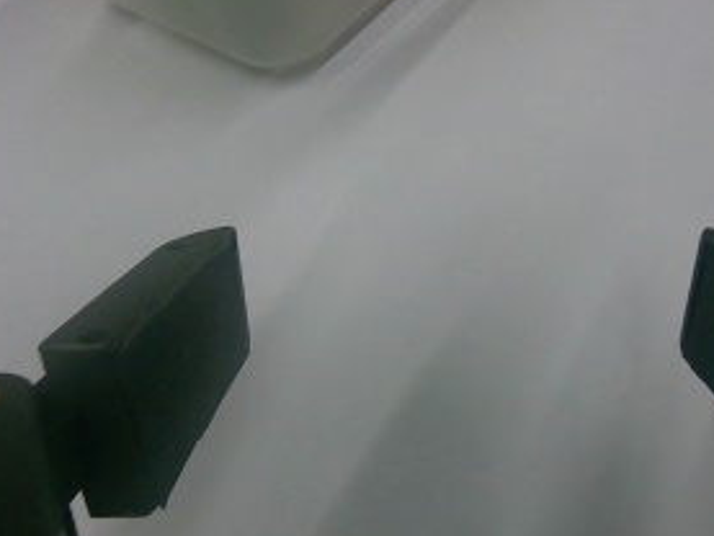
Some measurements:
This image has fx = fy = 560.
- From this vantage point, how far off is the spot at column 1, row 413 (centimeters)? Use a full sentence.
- From the lens, the spot at column 1, row 413 is about 6.8 centimeters away.
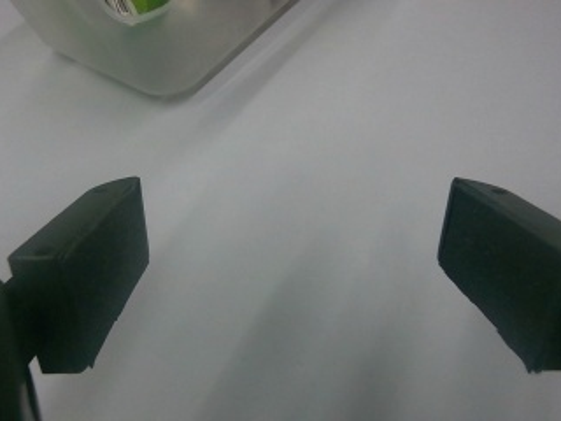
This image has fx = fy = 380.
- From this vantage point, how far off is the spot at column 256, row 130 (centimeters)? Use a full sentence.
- From the lens, the spot at column 256, row 130 is about 18.5 centimeters away.
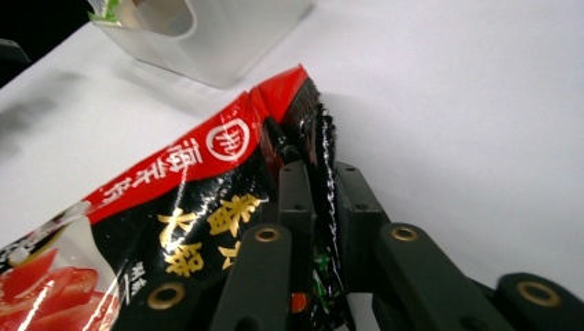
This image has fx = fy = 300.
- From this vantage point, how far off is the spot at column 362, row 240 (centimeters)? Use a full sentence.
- From the lens, the spot at column 362, row 240 is about 7.4 centimeters away.
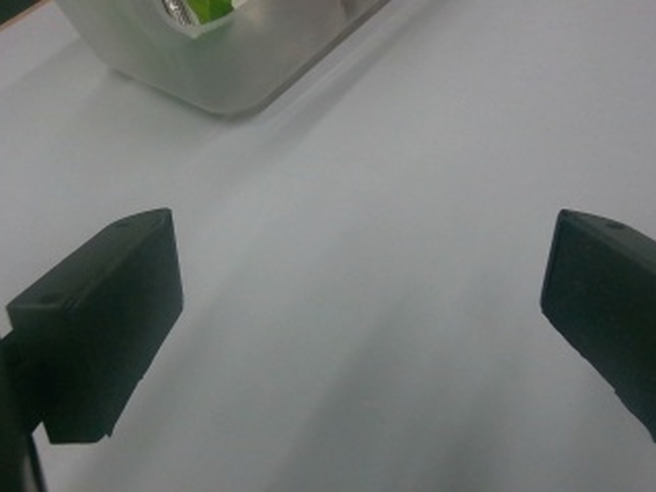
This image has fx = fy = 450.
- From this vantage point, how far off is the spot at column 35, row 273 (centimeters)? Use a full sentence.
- From the lens, the spot at column 35, row 273 is about 18.3 centimeters away.
